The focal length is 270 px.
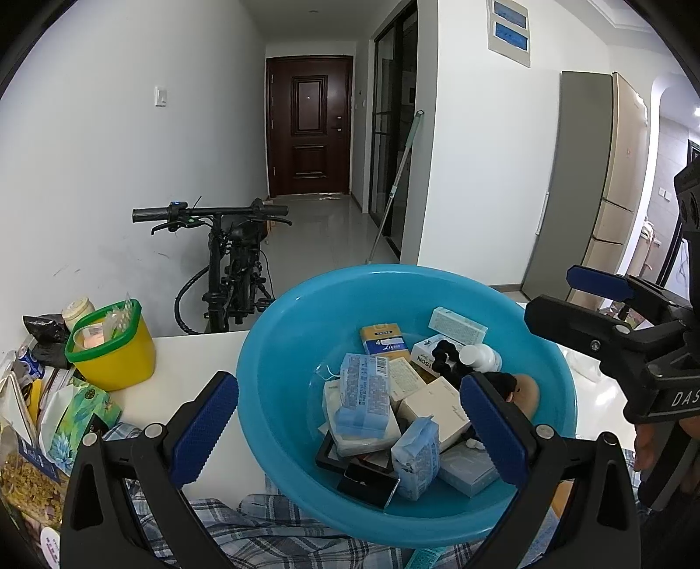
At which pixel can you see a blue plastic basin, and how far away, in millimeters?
[271,337], 267 millimeters

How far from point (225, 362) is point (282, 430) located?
187 millimetres

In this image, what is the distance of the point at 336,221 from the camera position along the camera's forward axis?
117.24 inches

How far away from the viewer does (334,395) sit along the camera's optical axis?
0.238 m

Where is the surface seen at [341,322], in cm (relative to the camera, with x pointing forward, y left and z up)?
(36.3, 1.1, -3.6)

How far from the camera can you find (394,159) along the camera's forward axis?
2244 millimetres

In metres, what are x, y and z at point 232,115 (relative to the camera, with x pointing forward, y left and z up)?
(1.662, 0.946, 1.455)

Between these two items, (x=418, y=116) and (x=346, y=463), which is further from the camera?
(x=418, y=116)

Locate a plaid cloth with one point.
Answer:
[245, 525]

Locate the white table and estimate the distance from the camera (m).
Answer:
(197, 350), 0.359 m

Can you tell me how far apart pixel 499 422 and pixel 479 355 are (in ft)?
0.714

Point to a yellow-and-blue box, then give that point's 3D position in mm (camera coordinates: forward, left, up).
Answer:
(385, 339), at (360, -50, -60)

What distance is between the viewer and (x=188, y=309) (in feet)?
3.835

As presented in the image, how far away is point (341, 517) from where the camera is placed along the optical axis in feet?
0.399

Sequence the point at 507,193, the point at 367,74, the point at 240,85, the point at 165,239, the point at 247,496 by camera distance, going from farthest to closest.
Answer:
the point at 367,74, the point at 240,85, the point at 507,193, the point at 165,239, the point at 247,496

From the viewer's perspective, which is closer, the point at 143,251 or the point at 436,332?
the point at 436,332

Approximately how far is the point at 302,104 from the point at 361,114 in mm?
944

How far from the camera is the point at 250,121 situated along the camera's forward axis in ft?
7.384

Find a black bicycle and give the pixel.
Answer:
(232, 263)

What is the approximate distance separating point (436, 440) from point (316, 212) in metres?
3.298

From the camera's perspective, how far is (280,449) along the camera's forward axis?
0.161m

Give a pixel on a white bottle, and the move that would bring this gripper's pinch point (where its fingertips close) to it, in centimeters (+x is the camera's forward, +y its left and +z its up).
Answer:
(481, 357), offset (14.3, -15.1, -3.5)

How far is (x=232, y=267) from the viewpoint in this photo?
3.583 ft
